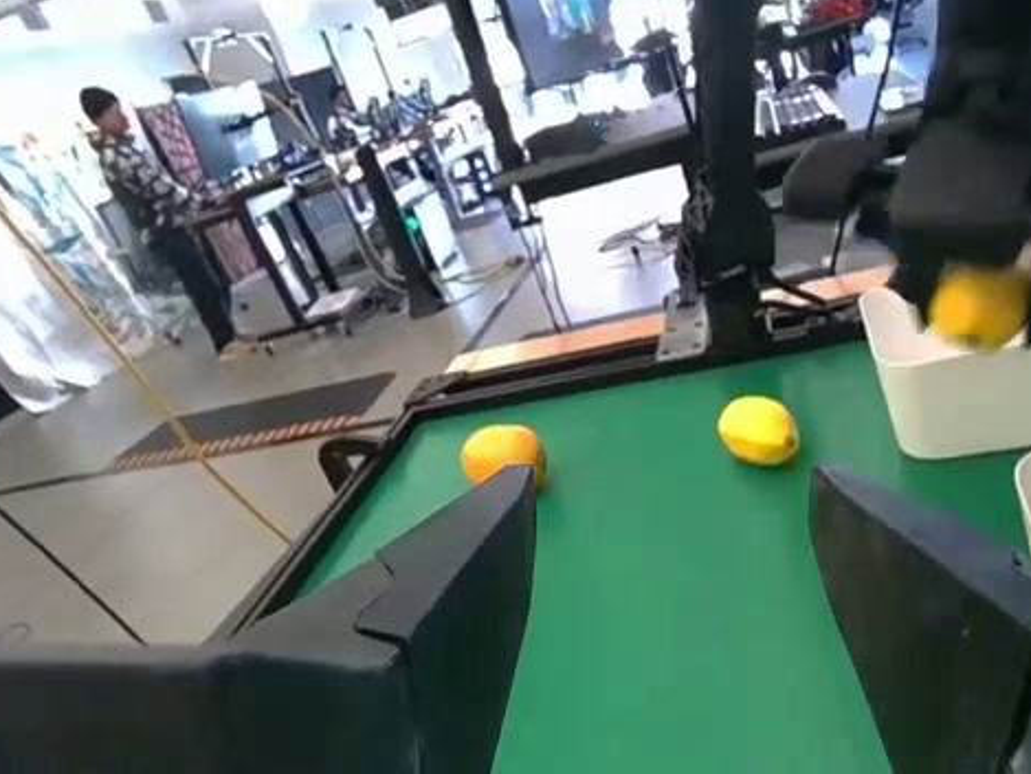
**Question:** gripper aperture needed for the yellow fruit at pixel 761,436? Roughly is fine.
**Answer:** roughly 6 centimeters

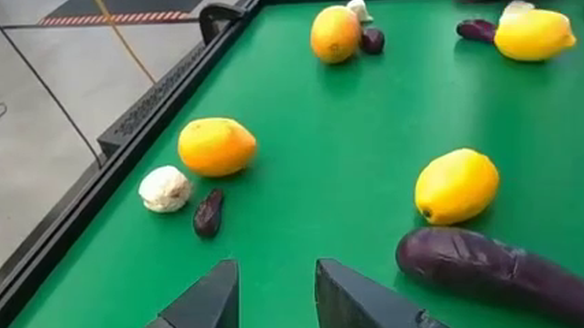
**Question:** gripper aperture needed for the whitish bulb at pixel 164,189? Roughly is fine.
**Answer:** roughly 5 centimeters

